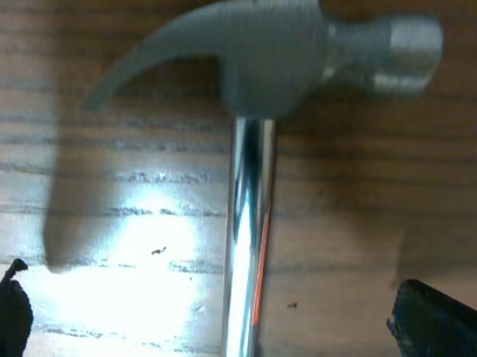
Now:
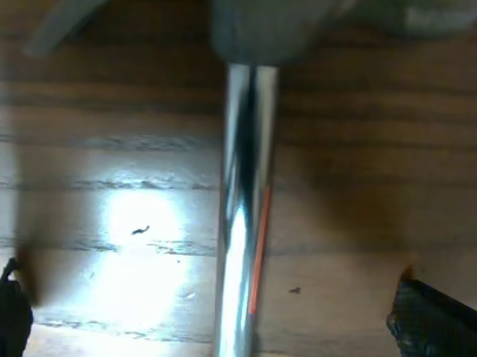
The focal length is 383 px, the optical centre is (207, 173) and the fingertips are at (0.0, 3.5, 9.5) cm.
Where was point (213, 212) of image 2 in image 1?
[222, 235]
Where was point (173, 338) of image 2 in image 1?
[184, 349]
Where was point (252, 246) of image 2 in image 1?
[255, 263]
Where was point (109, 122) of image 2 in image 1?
[136, 160]
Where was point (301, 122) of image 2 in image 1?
[296, 161]
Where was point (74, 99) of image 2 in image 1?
[108, 140]
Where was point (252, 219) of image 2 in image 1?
[255, 240]
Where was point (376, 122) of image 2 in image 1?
[359, 162]
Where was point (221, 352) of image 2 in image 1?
out of view
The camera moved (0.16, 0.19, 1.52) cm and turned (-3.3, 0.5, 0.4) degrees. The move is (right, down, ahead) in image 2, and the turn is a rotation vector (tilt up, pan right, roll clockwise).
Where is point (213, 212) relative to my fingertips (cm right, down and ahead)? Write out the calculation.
Same point in image 1: (222, 235)
Lens distortion: small
With the camera's turn undone = (222, 235) rotated by (3.3, -0.5, -0.4) degrees = (219, 212)
Shift in x = 219 - 213 = 6 px, too small to triangulate
Estimated depth ~ 8.7 cm
Right of the camera = (x - centre x) * depth / focal length = (213 - 207) * 8.7 / 383 = 0.1 cm
Down from the camera = (y - centre y) * depth / focal length = (212 - 173) * 8.7 / 383 = 0.9 cm
Offset = (right, down, depth) - fingertips = (0.1, 0.9, 8.7) - (0.0, 3.5, 9.5) = (0.1, -2.6, -0.8) cm
Between the fingers? no
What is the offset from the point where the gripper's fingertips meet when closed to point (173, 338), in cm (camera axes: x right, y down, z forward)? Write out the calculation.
Same point in image 1: (184, 349)
Lens distortion: small
With the camera's turn undone = (184, 349) rotated by (3.3, -0.5, -0.4) degrees = (182, 323)
Shift in y = 323 - 338 = -15 px
Pixels from centre = 323 - 173 = 150 px
Depth = (focal length * move down - pixels from centre * move ahead) / shift = (383 * 0.19 - 150 * 1.52) / (-15) = (72.77 - 228) / (-15) = -155.23 / (-15) = 10.3 cm
Right of the camera = (x - centre x) * depth / focal length = (173 - 207) * 10.3 / 383 = -0.9 cm
Down from the camera = (y - centre y) * depth / focal length = (338 - 173) * 10.3 / 383 = 4.4 cm
Offset = (right, down, depth) - fingertips = (-0.9, 4.4, 10.3) - (0.0, 3.5, 9.5) = (-0.9, 0.9, 0.8) cm
Between the fingers? maybe
